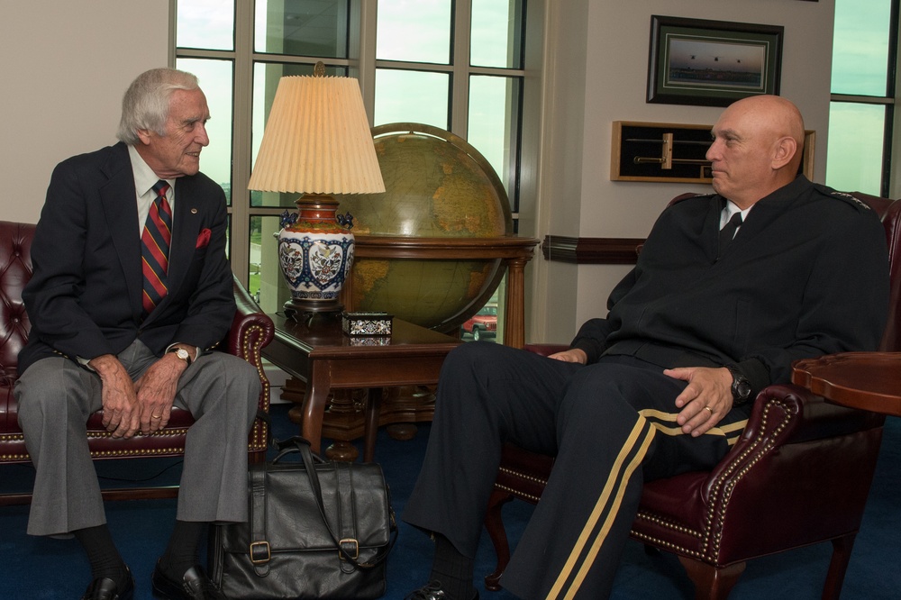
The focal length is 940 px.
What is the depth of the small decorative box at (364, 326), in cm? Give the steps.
Opposite edges: (342, 324), (392, 324)
Actual size ≈ 18.3 cm
Size in pixels = 392 - 342 = 50 px
Distance = focal length × actual size / size in pixels = 940 × 18.3 / 50 = 344.0 cm
